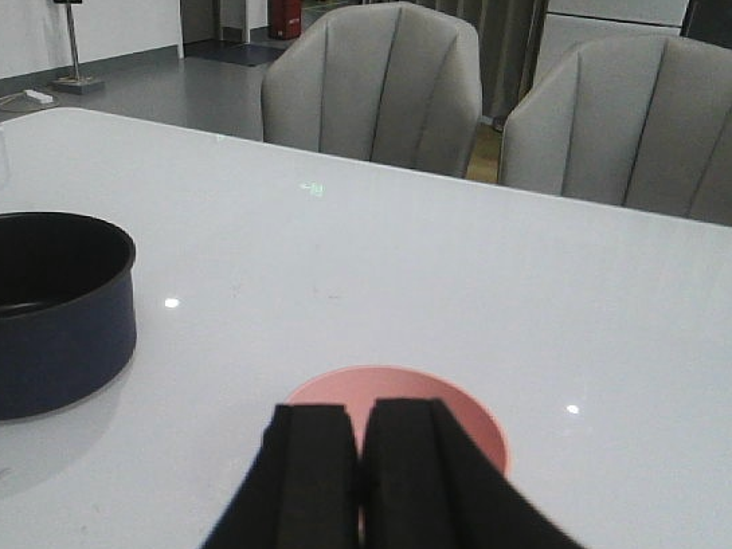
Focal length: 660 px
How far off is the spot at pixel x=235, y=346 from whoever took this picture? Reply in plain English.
The camera is separated from the spot at pixel x=235, y=346 by 0.539 metres.

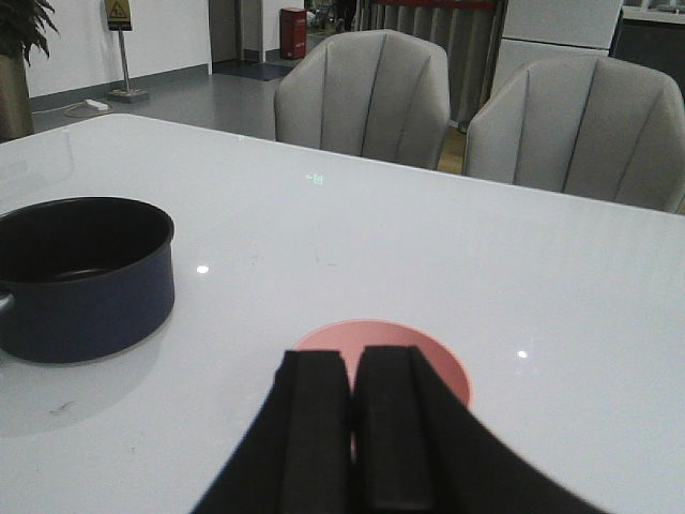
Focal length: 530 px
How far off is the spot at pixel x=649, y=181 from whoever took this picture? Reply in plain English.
The camera is separated from the spot at pixel x=649, y=181 by 1.149 metres.

